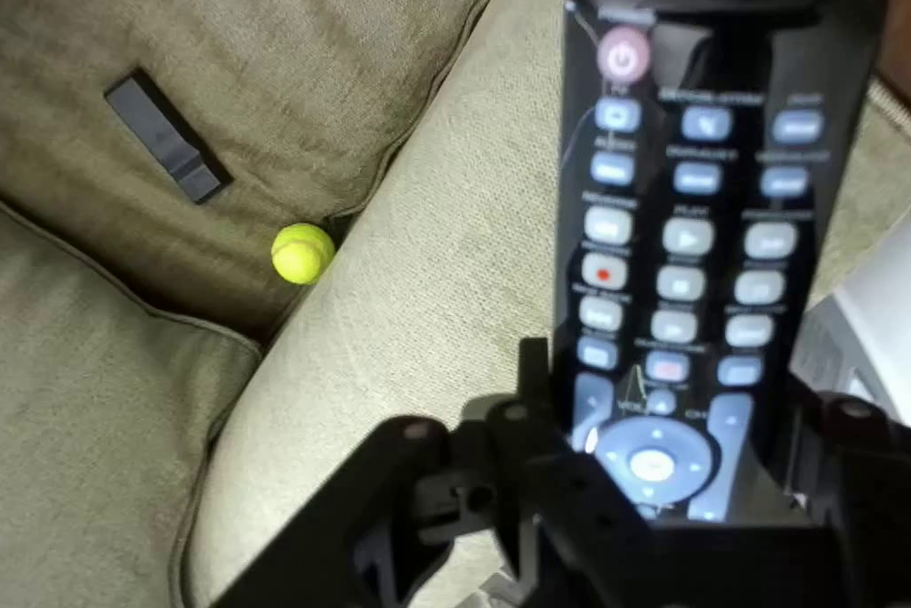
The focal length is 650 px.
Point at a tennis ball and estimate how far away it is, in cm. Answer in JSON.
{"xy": [302, 254], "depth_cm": 68.6}
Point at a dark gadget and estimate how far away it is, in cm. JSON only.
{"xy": [149, 122], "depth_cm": 63.9}
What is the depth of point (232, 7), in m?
0.601
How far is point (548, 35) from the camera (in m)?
0.418
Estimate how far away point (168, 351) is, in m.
0.636
